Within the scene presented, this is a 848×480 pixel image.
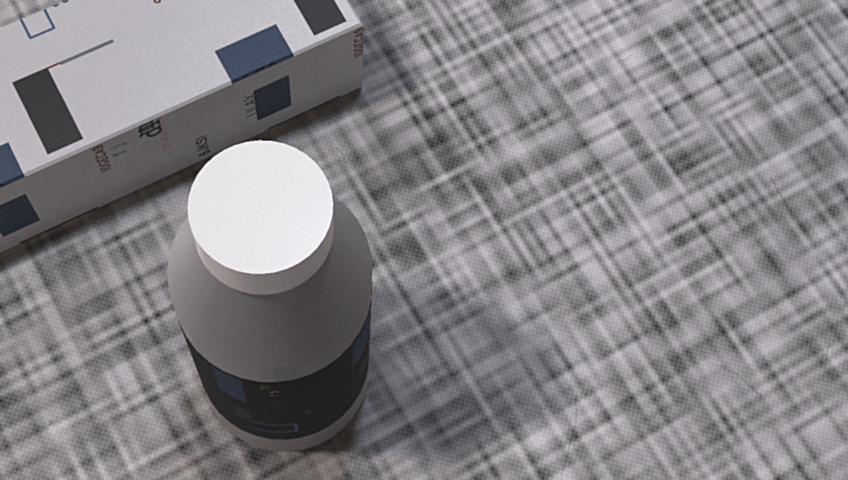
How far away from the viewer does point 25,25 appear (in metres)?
0.391

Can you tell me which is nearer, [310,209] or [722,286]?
[310,209]

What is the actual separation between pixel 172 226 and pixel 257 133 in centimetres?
4.0

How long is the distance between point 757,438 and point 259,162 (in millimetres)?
188

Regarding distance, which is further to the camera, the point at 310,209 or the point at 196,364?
the point at 196,364

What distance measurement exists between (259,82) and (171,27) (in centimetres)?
3.0

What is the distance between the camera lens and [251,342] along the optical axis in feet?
0.997

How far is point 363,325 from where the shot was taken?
0.328 meters

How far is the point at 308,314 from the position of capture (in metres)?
0.301

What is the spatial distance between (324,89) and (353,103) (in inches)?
0.54

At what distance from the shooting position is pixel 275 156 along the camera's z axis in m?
0.287

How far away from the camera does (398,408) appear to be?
39.6 cm

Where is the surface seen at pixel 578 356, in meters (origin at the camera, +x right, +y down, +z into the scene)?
(0.046, 0.035, 0.405)

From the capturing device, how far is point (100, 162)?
0.389 m

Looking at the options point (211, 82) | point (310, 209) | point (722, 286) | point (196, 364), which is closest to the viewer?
point (310, 209)

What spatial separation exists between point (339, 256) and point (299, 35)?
4.43 inches

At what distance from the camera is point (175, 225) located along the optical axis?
413mm

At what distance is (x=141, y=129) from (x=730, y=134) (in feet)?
0.604

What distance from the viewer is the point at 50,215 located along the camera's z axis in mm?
402

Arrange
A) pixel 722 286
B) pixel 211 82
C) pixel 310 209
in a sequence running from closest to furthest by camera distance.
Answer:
pixel 310 209, pixel 211 82, pixel 722 286

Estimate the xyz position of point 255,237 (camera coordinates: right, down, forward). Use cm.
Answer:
(-3.5, -0.1, 28.1)

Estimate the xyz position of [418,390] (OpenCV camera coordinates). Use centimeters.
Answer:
(-0.2, 4.4, 39.8)
